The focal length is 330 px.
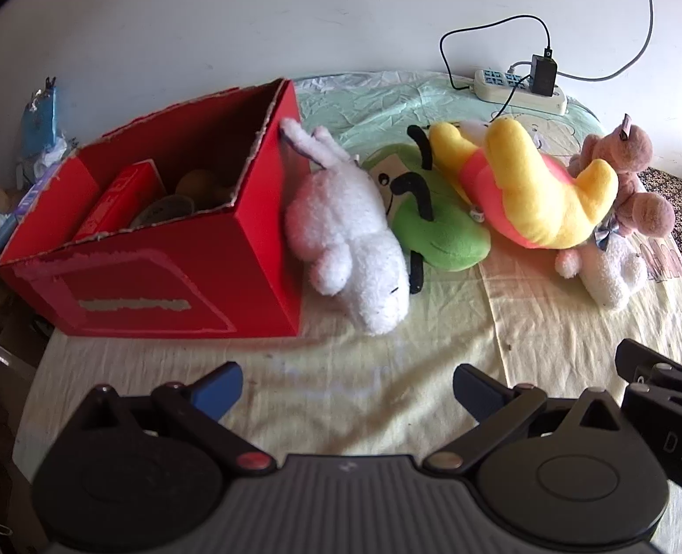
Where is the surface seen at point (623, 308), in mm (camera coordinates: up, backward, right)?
(-24, -196, 236)

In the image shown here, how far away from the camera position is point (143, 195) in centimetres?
29.2

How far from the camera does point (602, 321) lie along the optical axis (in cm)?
20.8

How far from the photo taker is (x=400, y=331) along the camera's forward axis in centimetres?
23.5

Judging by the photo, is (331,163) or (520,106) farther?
(520,106)

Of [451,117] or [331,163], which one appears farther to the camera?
[451,117]

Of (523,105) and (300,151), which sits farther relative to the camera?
(523,105)

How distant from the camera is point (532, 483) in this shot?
46mm

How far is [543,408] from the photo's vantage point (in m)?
0.08

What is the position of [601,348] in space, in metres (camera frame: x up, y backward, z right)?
(-0.056, -0.195, 0.209)

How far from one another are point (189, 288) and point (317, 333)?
100 mm

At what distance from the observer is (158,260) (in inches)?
6.59

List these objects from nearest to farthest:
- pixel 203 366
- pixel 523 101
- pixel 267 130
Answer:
pixel 267 130
pixel 203 366
pixel 523 101

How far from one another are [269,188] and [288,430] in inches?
6.16

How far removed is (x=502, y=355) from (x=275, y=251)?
0.566ft

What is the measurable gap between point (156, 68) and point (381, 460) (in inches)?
33.24

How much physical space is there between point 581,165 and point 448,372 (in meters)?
0.23

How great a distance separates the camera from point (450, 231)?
0.683 feet

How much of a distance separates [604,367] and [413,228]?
0.19 m

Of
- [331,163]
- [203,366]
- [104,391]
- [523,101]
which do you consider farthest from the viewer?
[523,101]

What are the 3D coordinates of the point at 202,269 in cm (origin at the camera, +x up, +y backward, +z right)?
(0.5, -17.6, -8.0)

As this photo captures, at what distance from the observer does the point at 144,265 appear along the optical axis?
171mm

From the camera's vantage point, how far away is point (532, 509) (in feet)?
0.13
